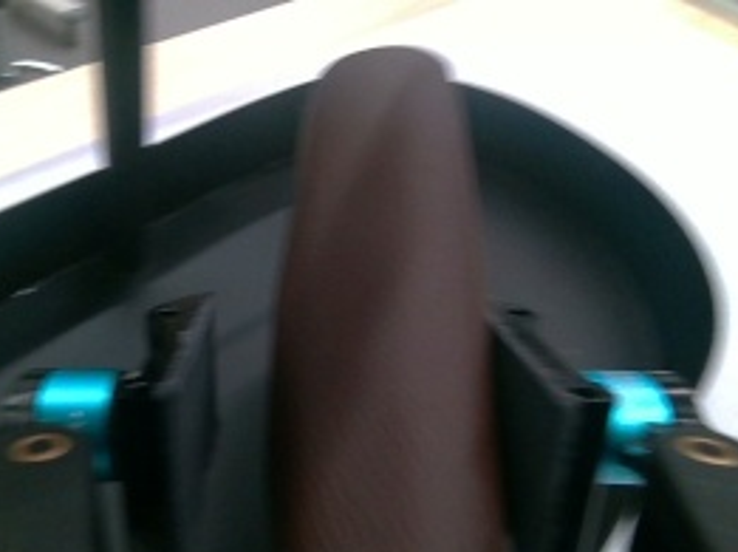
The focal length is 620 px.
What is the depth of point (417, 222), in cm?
9.8
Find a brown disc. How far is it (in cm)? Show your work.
Location: (383, 369)
Opposite edges: (276, 367), (488, 362)
Span in pixels = √((488 − 276)² + (367 − 362)²) = 212 px
Physical span ≈ 3.2 cm
Distance from the camera = focal length × physical span / span in pixels = 620 × 3.2 / 212 = 9.4 cm
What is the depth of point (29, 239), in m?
0.162
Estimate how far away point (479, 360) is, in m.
0.090
